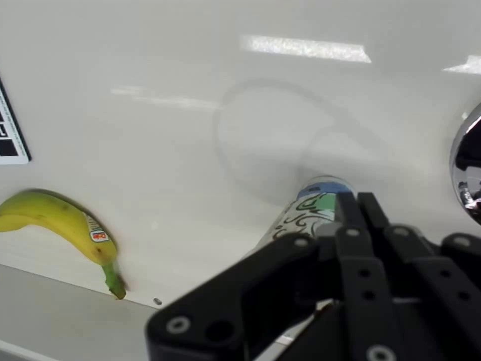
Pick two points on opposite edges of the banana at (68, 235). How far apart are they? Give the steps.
True size ≈ 15.1 cm
Opposite edges: (5, 200), (117, 262)
Apparent size = sqrt((117 - 5)^2 + (262 - 200)^2) = 128 px
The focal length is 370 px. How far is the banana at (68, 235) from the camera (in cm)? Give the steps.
Depth = focal length * true size / apparent size = 370 * 15.1 / 128 = 43.6 cm
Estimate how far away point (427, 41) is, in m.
0.251
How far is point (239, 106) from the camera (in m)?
0.315
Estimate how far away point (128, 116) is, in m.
0.357
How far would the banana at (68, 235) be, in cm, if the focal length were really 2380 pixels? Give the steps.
Depth = focal length * true size / apparent size = 2380 * 15.1 / 128 = 280.8 cm
